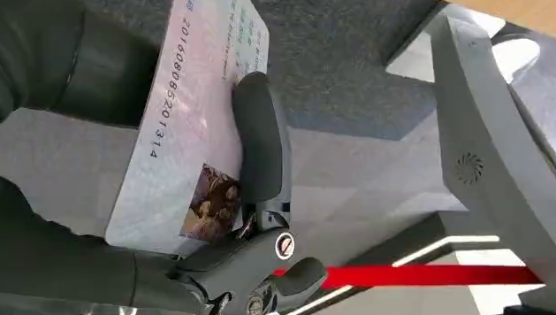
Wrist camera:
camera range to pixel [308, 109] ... 5.4 ft
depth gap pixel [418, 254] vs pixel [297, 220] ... 1.6 ft
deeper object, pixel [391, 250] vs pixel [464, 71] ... pixel [391, 250]
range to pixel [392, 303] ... 11.3 ft
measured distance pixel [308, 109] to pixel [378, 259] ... 8.3 ft
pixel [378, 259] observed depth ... 12.2 ft
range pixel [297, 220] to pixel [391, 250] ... 4.2 ft
